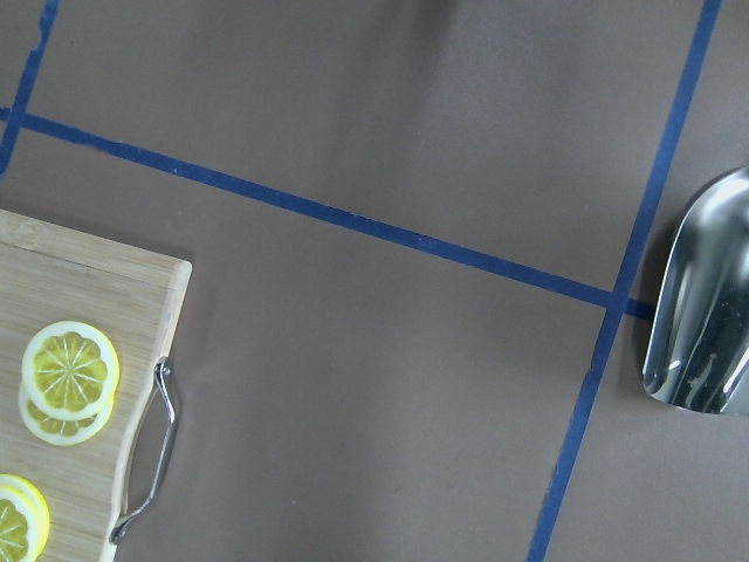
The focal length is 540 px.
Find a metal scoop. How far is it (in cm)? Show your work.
Location: (695, 369)
Edge pixels: (695, 198), (695, 410)
Size in pixels = 410 - 198 = 212 px
Actual size ≈ 12.3 cm
Distance = focal length × actual size / size in pixels = 540 × 12.3 / 212 = 31.3 cm
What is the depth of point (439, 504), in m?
0.334
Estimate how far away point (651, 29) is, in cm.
33.2
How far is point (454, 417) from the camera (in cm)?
33.5
